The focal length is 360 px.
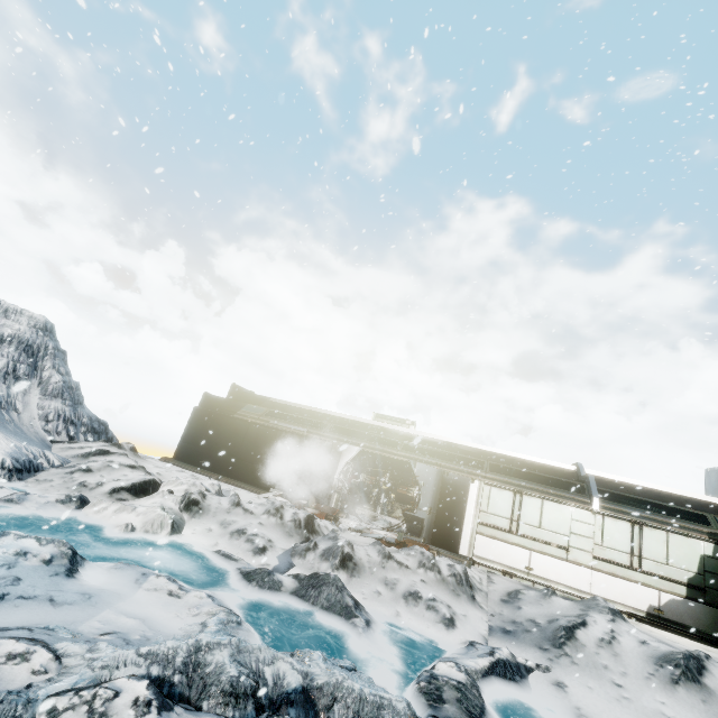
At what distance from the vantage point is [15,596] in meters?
4.72

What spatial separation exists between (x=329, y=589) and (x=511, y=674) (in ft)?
12.2

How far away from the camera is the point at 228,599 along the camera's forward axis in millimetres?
6777

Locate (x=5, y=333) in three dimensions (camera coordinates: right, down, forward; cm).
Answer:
(-1457, -104, 1478)

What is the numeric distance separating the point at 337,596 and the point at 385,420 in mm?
14076

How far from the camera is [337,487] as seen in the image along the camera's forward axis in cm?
1487

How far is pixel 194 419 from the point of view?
18344 mm

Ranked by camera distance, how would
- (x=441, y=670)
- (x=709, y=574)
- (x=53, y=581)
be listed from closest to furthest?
(x=53, y=581)
(x=441, y=670)
(x=709, y=574)

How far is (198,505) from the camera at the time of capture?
10.8m

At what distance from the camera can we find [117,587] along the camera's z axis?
234 inches

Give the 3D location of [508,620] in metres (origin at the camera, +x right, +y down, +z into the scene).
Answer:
(3.75, 6.56, 8.99)

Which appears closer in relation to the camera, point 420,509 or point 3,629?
point 3,629

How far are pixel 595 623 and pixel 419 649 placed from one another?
15.3ft

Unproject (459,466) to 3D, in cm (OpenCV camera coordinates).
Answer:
(407, 435, 1456)

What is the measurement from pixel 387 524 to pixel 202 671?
37.4 feet

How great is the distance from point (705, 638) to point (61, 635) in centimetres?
1561

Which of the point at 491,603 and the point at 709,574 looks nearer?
the point at 491,603

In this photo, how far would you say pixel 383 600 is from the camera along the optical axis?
28.2ft

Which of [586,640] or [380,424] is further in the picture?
[380,424]

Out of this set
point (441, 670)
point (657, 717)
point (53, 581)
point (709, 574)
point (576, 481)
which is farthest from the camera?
point (576, 481)

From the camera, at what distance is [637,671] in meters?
7.48

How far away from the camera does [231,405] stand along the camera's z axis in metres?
19.0

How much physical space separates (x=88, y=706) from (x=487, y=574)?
11982mm
